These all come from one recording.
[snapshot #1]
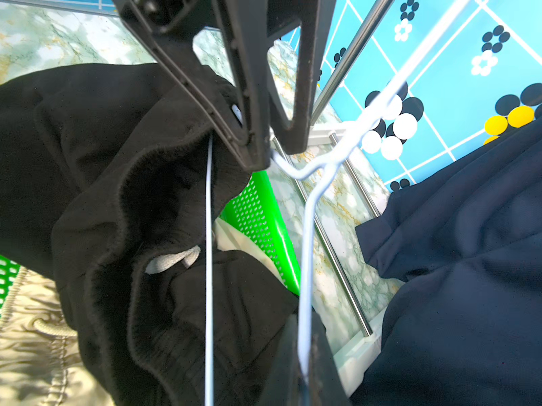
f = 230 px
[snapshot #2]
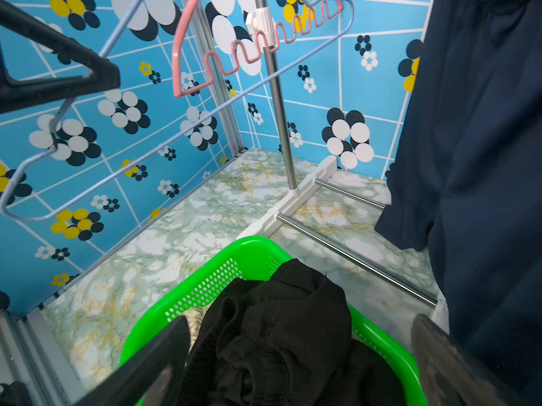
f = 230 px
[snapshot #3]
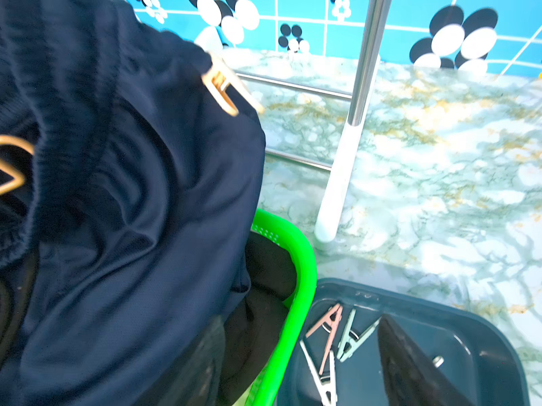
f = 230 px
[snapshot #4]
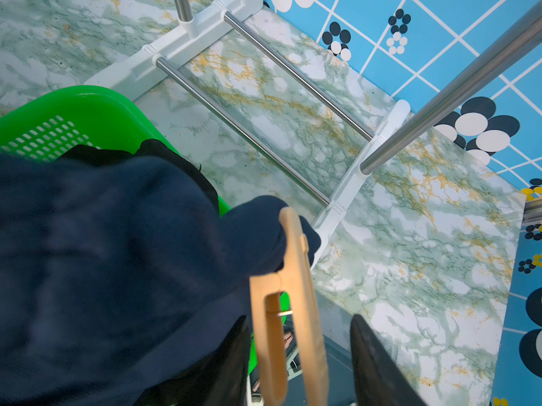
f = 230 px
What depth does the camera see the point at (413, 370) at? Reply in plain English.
The point at (413, 370) has a depth from the camera of 352mm.
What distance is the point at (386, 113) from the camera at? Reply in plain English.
From the look of it, the point at (386, 113) is 478mm from the camera.
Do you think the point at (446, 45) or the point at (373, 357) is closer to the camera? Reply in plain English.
Looking at the point at (446, 45) and the point at (373, 357), what sits nearer the lens is the point at (373, 357).
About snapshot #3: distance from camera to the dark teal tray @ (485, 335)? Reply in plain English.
The range from the camera to the dark teal tray @ (485, 335) is 245mm.
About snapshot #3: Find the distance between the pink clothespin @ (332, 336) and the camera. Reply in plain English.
Relative to the camera, the pink clothespin @ (332, 336) sits at a depth of 291mm.
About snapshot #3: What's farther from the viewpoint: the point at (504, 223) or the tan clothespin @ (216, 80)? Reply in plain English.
For the point at (504, 223) versus the tan clothespin @ (216, 80), the deeper object is the point at (504, 223).
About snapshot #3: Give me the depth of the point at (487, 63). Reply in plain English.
The z-distance from the camera to the point at (487, 63) is 417mm.
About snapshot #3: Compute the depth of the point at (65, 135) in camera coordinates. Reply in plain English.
The range from the camera to the point at (65, 135) is 142mm.
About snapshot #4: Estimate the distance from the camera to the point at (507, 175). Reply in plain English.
The point at (507, 175) has a depth from the camera of 457mm.
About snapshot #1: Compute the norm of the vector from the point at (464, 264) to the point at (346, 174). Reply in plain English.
The actual distance between the point at (464, 264) and the point at (346, 174) is close to 339mm.
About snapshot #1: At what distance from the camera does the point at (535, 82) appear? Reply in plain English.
The point at (535, 82) sits 319mm from the camera.
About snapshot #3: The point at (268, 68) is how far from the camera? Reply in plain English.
Seen from the camera, the point at (268, 68) lies at a depth of 539mm.
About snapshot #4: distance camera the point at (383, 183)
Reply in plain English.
The camera depth at the point at (383, 183) is 431mm.
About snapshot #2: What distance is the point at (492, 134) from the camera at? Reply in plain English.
Measured from the camera, the point at (492, 134) is 177mm away.
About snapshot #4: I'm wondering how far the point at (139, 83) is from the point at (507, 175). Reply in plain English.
The direct distance between the point at (507, 175) and the point at (139, 83) works out to 765mm.
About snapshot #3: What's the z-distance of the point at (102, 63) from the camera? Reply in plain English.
The image puts the point at (102, 63) at a depth of 146mm.
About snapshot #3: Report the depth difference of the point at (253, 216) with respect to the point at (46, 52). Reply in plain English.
The depth gap between the point at (46, 52) and the farther point at (253, 216) is 65mm.
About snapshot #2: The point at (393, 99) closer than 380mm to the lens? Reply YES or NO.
NO
